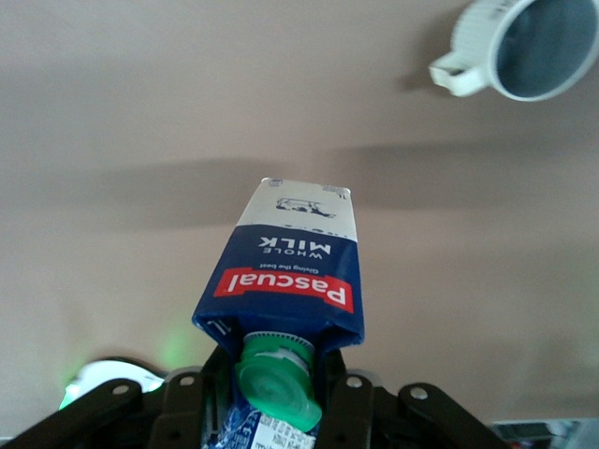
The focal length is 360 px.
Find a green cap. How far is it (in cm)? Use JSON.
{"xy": [273, 369], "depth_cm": 12.6}
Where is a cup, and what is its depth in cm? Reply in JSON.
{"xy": [529, 49], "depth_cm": 34.2}
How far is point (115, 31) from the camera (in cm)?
35.5
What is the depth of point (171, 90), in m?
0.384
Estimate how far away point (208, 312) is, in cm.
13.0
